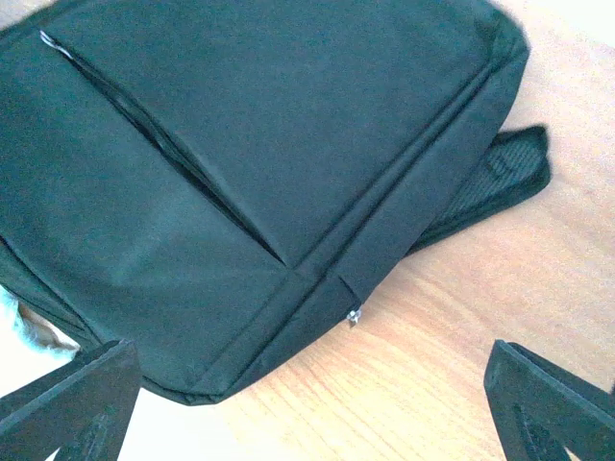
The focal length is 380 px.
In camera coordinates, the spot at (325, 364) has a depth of 29.4 cm.
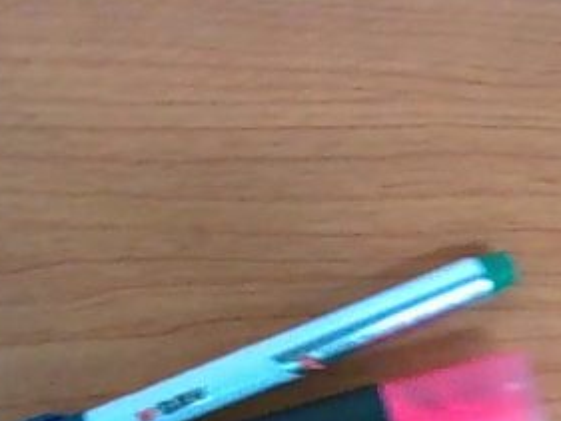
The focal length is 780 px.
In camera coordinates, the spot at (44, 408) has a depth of 17.3 cm.
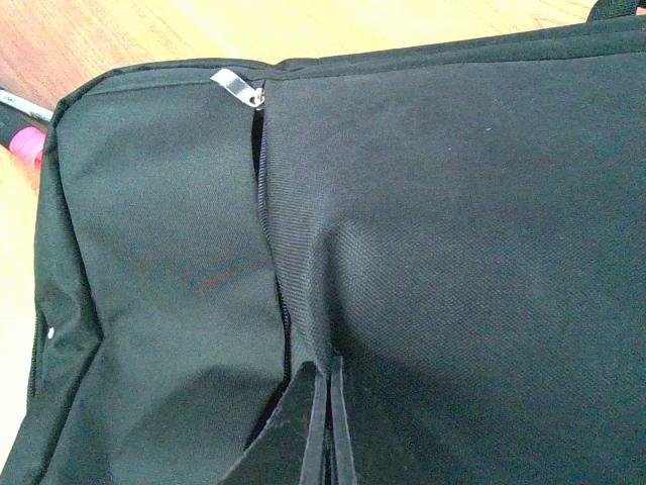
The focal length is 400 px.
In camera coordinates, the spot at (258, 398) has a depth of 16.6 cm.
